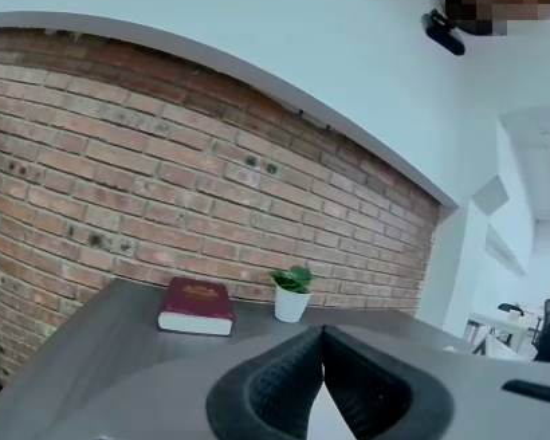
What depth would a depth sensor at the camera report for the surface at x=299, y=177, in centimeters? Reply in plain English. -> The camera sees the surface at x=299, y=177 at a depth of 70.7 centimetres.
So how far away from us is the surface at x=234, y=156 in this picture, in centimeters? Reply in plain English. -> The range from the camera to the surface at x=234, y=156 is 63.7 centimetres.
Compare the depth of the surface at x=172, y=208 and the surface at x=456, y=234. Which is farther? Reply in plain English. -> When the surface at x=172, y=208 and the surface at x=456, y=234 are compared by camera distance, the farther is the surface at x=456, y=234.
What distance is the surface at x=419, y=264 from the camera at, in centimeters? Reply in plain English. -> Seen from the camera, the surface at x=419, y=264 lies at a depth of 95.3 centimetres.
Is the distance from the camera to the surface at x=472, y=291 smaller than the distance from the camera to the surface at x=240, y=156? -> Nope.
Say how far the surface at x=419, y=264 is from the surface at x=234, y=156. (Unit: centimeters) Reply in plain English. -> The real-world distance between the surface at x=419, y=264 and the surface at x=234, y=156 is approximately 110.4 centimetres.
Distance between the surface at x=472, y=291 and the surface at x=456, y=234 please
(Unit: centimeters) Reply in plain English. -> The straight-line distance between the surface at x=472, y=291 and the surface at x=456, y=234 is 47.5 centimetres.
